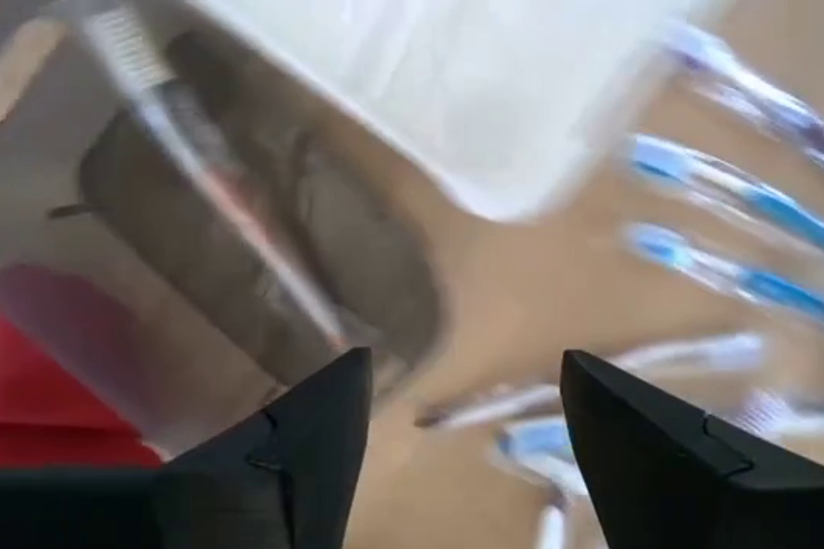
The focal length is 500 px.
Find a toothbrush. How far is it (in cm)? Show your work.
Pixel: (742, 92)
Opposite edges: (786, 140), (810, 108)
Apparent size = √((810 - 786)² + (140 - 108)²) = 40 px
True size ≈ 1.9 cm
Distance from the camera = focal length × true size / apparent size = 500 × 1.9 / 40 = 23.8 cm
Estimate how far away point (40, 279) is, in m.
0.29
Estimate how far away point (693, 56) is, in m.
0.23
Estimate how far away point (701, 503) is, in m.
0.06
